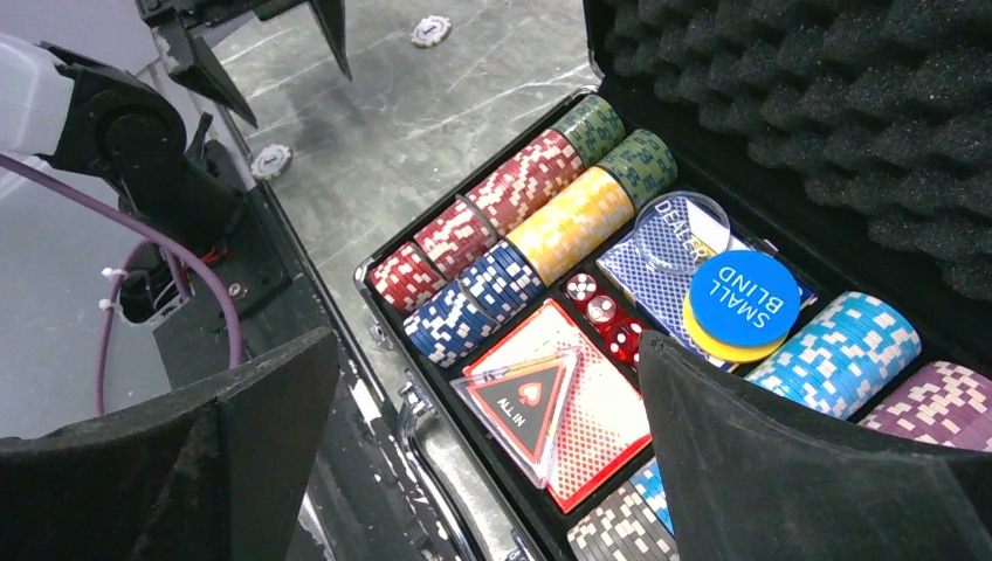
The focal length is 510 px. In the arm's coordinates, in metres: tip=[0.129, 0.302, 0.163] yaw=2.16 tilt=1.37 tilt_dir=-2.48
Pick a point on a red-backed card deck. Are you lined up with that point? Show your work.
Red-backed card deck: pixel (604, 435)
Where the gripper would land, going straight down: (566, 425)
Error right in the image ~ 0.018 m
Error up in the image ~ -0.005 m
Image right, in the arm's axes = (cos(yaw), sin(yaw)) = (cos(2.16), sin(2.16)) = (-0.556, 0.831)
Image up, in the arm's axes = (-sin(yaw), cos(yaw)) = (-0.831, -0.556)
Move = error right * image right + error up * image up = 0.018 * (-0.556, 0.831) + (-0.005) * (-0.831, -0.556) = (-0.006, 0.018) m
Goal = tip + move = (0.129, 0.302) + (-0.006, 0.018) = (0.123, 0.320) m
Length of the move = sqrt((-0.006)**2 + 0.018**2) = 0.019 m
Lined up (within 0.02 m)? 0.019 < 0.02, so yes
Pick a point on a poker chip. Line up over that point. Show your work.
Poker chip: pixel (845, 355)
Where the gripper would land, going straight down: (566, 425)
Error right in the image ~ 0.125 m
Error up in the image ~ 0.018 m
Image right, in the arm's axes = (cos(yaw), sin(yaw)) = (cos(2.16), sin(2.16)) = (-0.556, 0.831)
Image up, in the arm's axes = (-sin(yaw), cos(yaw)) = (-0.831, -0.556)
Move = error right * image right + error up * image up = 0.125 * (-0.556, 0.831) + 0.018 * (-0.831, -0.556) = (-0.084, 0.094) m
Goal = tip + move = (0.129, 0.302) + (-0.084, 0.094) = (0.045, 0.396) m
Length of the move = sqrt((-0.084)**2 + 0.094**2) = 0.126 m
Lined up to begin with (within 0.02 m)? 0.126 >= 0.02, so no
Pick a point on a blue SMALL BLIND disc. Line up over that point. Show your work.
Blue SMALL BLIND disc: pixel (745, 286)
Where the gripper would land, going straight down: (566, 425)
Error right in the image ~ 0.094 m
Error up in the image ~ 0.059 m
Image right, in the arm's axes = (cos(yaw), sin(yaw)) = (cos(2.16), sin(2.16)) = (-0.556, 0.831)
Image up, in the arm's axes = (-sin(yaw), cos(yaw)) = (-0.831, -0.556)
Move = error right * image right + error up * image up = 0.094 * (-0.556, 0.831) + 0.059 * (-0.831, -0.556) = (-0.101, 0.045) m
Goal = tip + move = (0.129, 0.302) + (-0.101, 0.045) = (0.028, 0.347) m
Length of the move = sqrt((-0.101)**2 + 0.045**2) = 0.111 m
Lined up to begin with (within 0.02 m)? 0.111 >= 0.02, so no
